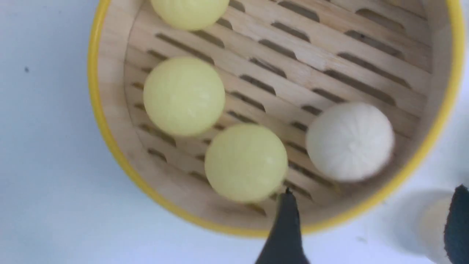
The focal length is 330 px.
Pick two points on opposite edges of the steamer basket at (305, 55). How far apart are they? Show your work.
Actual size ≈ 20.8 cm
Opposite edges: (96, 118), (447, 118)
Apparent size = 447 - 96 = 351 px
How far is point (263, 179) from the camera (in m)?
0.20
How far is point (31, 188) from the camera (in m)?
0.31
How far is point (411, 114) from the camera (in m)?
0.21
